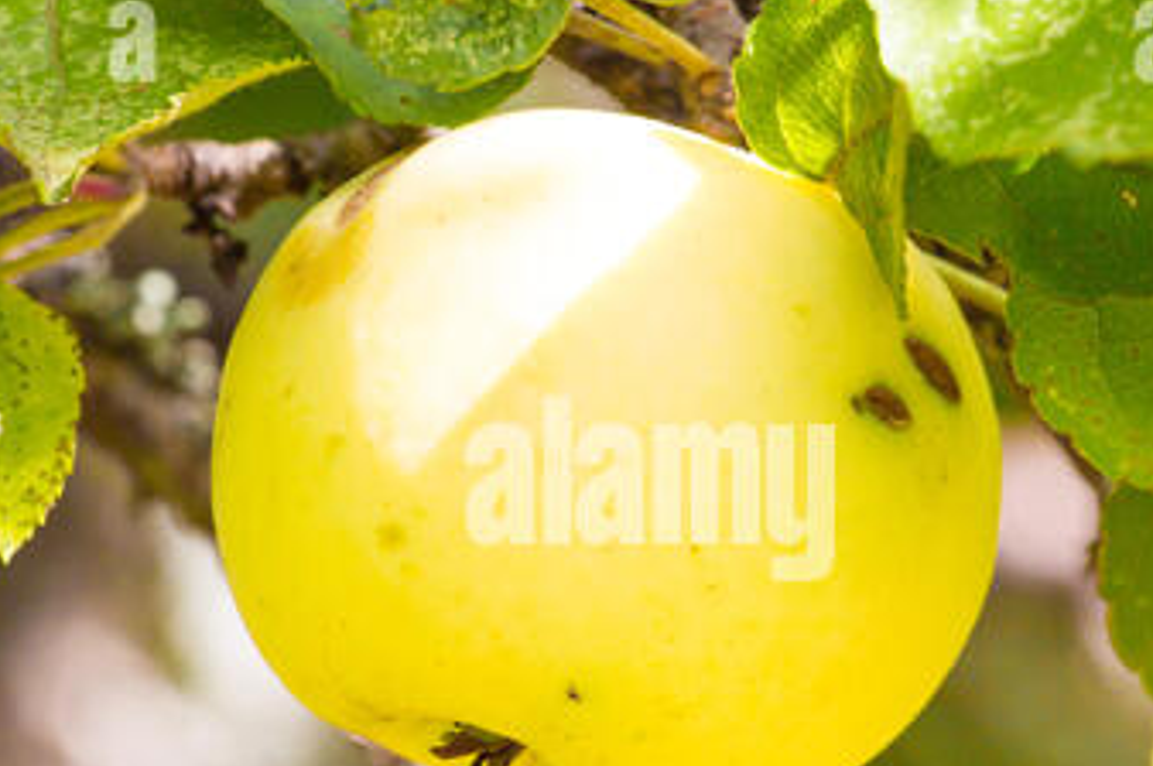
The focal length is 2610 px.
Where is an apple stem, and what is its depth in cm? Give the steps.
Location: (973, 288)
Edges: (925, 254), (1007, 312)
Size in pixels = sqrt((1007 - 925)**2 + (312 - 254)**2) = 100 px
Real size ~ 1.0 cm
Distance from the camera = focal length * real size / size in pixels = 2610 * 1.0 / 100 = 26.1 cm
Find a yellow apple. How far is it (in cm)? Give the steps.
Location: (607, 473)
Edges: (237, 350), (983, 596)
Size in pixels = sqrt((983 - 237)**2 + (596 - 350)**2) = 786 px
Real size ~ 6.7 cm
Distance from the camera = focal length * real size / size in pixels = 2610 * 6.7 / 786 = 22.2 cm
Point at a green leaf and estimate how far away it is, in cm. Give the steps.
Location: (25, 405)
Edges: (15, 288), (29, 538)
Size in pixels = sqrt((29 - 15)**2 + (538 - 288)**2) = 250 px
Real size ~ 2.6 cm
Distance from the camera = focal length * real size / size in pixels = 2610 * 2.6 / 250 = 27.1 cm
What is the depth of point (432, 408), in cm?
21.9
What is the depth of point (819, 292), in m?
0.22
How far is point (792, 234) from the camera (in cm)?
22.6
